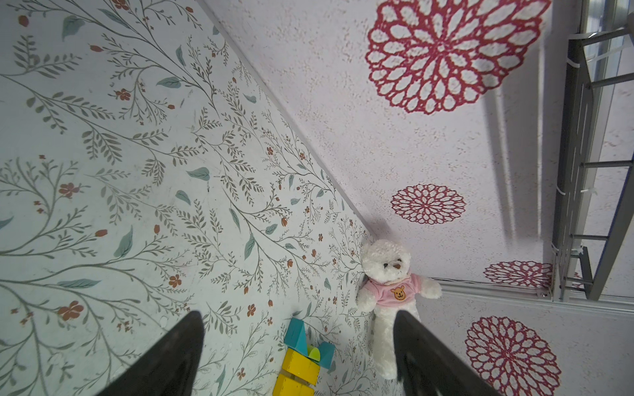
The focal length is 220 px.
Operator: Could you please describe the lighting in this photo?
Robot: Rather dim, with soft shadows
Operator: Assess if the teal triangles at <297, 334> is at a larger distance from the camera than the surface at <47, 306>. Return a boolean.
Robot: True
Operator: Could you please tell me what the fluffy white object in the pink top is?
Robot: A teddy bear
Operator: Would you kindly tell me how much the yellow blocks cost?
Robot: I'm sorry, but I can't tell the price of the yellow blocks from this photo.
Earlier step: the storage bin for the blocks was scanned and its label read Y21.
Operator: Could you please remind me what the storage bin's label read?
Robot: The storage bin's label read Y21.
